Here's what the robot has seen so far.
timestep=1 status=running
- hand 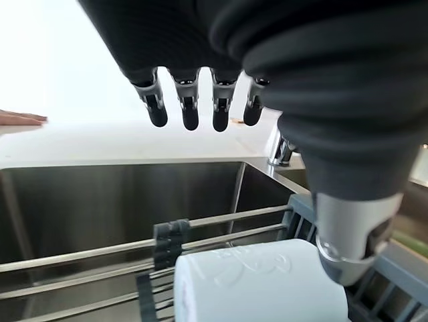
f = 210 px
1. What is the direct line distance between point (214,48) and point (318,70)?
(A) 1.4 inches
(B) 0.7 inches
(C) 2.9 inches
(A)
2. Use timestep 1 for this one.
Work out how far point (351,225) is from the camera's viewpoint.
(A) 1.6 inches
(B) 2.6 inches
(B)
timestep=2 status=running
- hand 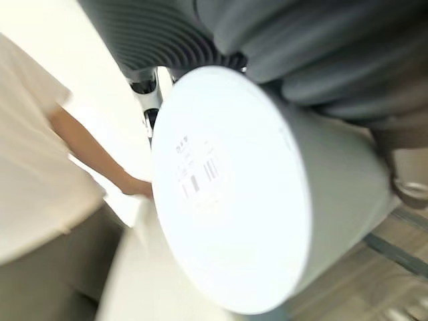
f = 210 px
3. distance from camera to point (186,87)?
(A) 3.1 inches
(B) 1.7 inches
(A)
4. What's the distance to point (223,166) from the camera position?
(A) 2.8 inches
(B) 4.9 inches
(A)
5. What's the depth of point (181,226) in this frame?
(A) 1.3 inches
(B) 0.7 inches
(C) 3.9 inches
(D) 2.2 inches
(C)
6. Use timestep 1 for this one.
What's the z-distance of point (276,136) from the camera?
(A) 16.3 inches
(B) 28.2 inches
(A)
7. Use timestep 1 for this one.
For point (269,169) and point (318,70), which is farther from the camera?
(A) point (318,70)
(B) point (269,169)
(B)
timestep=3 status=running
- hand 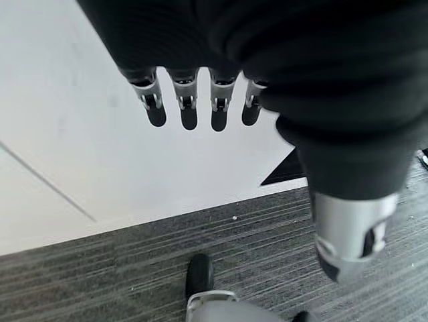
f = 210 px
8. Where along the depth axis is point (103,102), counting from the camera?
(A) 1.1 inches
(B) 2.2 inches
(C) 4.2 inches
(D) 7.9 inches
(D)
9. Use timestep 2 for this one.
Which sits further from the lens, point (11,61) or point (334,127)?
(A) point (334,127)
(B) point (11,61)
(B)
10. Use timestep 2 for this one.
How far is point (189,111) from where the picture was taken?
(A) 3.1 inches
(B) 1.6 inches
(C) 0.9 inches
(A)
